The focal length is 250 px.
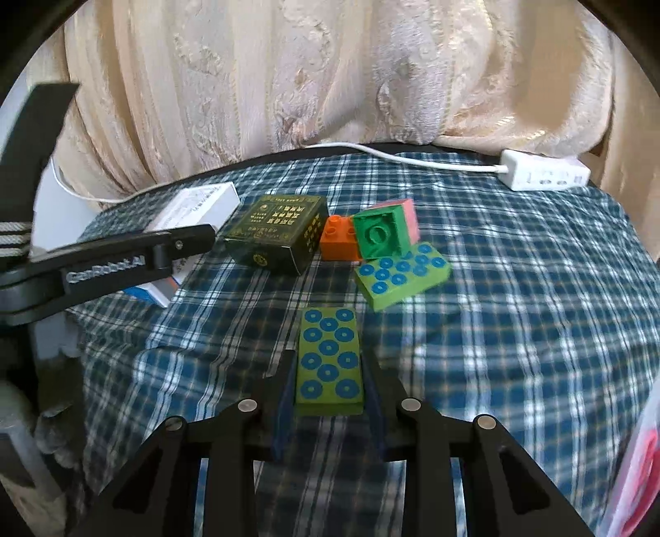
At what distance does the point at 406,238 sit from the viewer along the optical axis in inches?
6.24

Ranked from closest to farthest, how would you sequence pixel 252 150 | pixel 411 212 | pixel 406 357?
pixel 406 357
pixel 411 212
pixel 252 150

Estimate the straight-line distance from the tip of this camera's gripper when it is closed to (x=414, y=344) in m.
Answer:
0.05

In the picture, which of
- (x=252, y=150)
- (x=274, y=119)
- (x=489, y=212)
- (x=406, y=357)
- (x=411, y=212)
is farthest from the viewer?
(x=252, y=150)

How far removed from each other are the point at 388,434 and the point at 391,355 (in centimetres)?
7.5

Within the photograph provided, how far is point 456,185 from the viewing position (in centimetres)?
24.7

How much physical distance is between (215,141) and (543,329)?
516 mm

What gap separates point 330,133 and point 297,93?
0.08 meters

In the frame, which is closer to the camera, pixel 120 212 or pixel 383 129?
pixel 383 129

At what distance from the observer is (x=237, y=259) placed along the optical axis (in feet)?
0.65

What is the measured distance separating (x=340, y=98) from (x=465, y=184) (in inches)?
7.77

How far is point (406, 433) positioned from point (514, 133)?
1.150 ft

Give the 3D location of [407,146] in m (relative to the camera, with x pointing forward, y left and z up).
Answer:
(0.312, -0.109, 0.206)

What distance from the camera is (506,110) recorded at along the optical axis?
224mm

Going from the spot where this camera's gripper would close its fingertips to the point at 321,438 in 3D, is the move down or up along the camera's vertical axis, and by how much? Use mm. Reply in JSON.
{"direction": "down", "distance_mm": 39}

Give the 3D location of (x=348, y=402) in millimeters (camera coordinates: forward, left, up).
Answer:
(97, -7, -46)

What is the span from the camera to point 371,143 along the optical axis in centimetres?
33.6

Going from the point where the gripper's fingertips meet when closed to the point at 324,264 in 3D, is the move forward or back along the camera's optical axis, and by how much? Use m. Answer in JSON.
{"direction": "forward", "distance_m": 0.064}

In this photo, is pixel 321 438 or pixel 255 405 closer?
pixel 255 405

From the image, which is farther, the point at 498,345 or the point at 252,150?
the point at 252,150

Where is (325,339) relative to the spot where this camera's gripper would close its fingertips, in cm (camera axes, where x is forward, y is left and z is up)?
(-0.9, 0.4, 1.3)

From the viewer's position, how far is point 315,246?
7.91 inches

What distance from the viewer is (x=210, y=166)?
0.41 metres

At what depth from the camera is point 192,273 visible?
214 millimetres

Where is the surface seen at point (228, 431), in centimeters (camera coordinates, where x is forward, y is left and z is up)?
(6.1, 3.0, -4.1)

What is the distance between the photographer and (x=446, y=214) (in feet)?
0.70

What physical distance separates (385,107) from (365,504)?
0.39m
